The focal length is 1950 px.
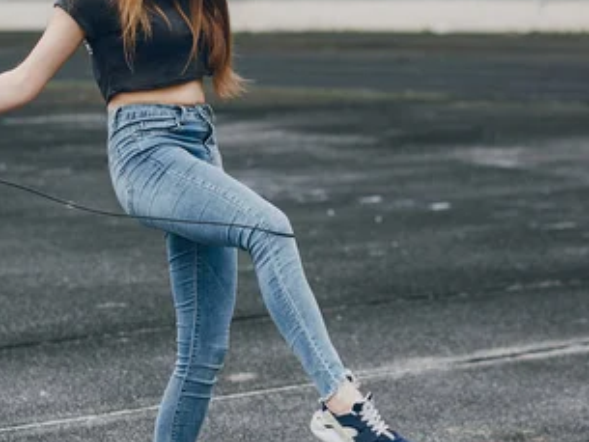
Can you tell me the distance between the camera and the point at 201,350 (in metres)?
5.22

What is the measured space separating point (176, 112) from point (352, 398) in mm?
898

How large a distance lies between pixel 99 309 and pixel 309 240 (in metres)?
2.14

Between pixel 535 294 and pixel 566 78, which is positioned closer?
pixel 535 294

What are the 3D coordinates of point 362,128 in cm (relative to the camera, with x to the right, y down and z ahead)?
(55, -76, 1595)

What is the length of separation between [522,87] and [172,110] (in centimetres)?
1411

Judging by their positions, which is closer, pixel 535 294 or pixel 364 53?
pixel 535 294

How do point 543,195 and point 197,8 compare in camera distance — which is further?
point 543,195

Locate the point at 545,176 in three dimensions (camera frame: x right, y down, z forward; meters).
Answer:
(1.67, -0.30, 13.07)

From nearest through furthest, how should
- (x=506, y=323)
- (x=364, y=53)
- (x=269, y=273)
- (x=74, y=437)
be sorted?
(x=269, y=273) → (x=74, y=437) → (x=506, y=323) → (x=364, y=53)

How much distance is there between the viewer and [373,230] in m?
10.9

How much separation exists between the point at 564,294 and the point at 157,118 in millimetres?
4392

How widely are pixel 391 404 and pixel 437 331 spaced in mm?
1313

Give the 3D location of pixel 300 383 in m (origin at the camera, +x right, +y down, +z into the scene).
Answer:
(0.02, 0.61, 7.41)

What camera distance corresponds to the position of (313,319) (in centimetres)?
484

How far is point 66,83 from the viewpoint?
2055cm

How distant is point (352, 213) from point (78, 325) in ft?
11.5

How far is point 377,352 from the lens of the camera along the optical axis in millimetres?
7859

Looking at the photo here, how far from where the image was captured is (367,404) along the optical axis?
4.80 meters

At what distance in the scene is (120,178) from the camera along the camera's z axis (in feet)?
16.8

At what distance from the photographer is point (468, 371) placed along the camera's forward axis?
7.53 metres

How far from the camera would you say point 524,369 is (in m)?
7.59

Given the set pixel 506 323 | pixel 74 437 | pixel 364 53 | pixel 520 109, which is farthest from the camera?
pixel 364 53
